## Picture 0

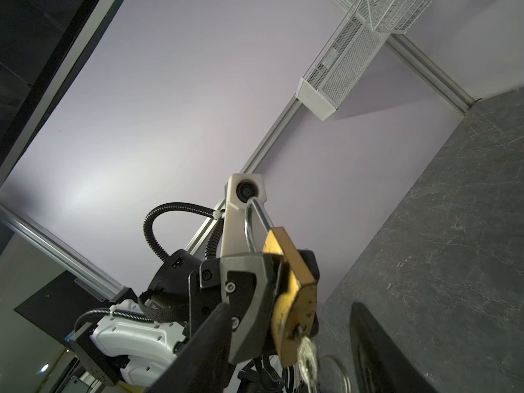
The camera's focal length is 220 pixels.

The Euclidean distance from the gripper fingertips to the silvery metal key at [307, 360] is 2.8cm.
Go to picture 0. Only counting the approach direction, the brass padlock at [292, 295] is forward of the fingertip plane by 1.2cm.
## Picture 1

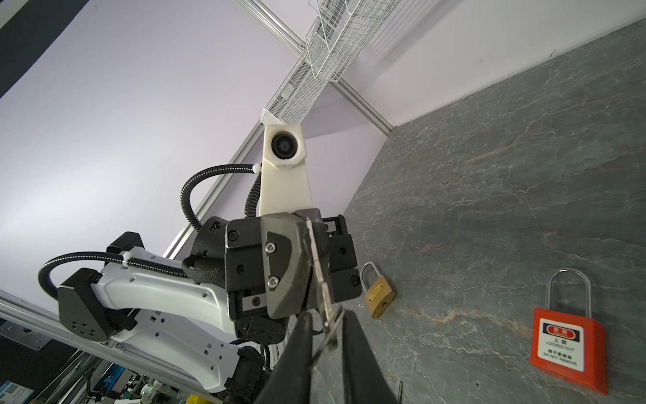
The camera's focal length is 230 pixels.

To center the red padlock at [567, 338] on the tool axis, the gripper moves 19.7cm to the right and 9.3cm down.
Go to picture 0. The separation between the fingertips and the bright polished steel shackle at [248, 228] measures 12.0cm.
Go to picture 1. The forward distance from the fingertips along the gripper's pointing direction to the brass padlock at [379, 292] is 21.7cm.
